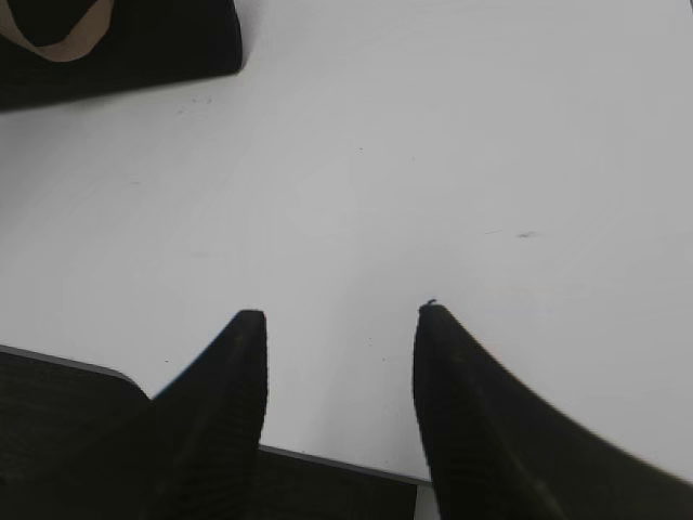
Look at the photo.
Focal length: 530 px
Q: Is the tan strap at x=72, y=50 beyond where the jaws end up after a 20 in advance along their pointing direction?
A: no
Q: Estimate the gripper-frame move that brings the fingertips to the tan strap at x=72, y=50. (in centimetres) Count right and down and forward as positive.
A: [-19.7, -3.7, 33.0]
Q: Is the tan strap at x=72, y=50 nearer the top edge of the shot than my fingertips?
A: yes
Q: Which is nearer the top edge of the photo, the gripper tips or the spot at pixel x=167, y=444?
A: the gripper tips
